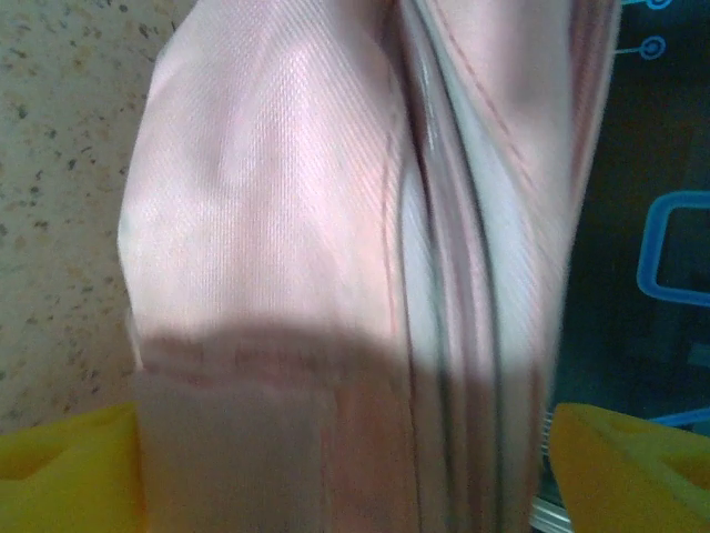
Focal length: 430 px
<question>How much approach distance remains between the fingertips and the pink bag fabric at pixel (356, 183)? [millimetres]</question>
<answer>10 mm.</answer>
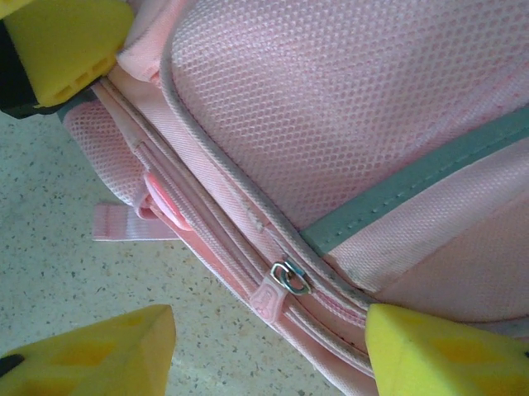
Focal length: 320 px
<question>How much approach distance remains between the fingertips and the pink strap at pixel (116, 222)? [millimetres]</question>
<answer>130 mm.</answer>
